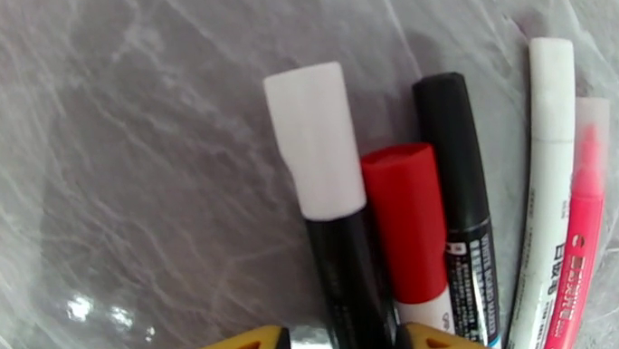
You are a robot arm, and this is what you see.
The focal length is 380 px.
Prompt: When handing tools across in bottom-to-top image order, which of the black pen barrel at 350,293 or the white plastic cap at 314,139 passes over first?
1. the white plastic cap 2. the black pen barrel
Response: 2. the black pen barrel

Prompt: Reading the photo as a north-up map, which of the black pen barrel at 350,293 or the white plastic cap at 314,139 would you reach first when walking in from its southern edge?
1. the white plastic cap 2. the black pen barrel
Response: 2. the black pen barrel

